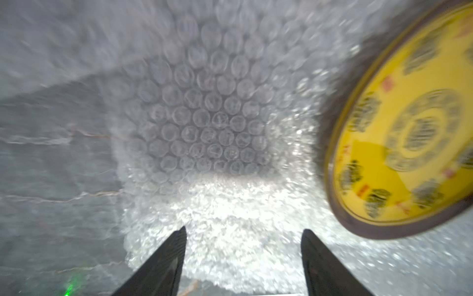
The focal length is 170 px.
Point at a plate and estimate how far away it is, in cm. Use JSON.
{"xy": [409, 133], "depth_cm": 10.9}
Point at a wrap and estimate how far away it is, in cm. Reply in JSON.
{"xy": [204, 123], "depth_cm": 10.0}
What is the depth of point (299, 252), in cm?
15.9
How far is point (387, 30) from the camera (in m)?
0.089
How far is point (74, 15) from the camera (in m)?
0.073
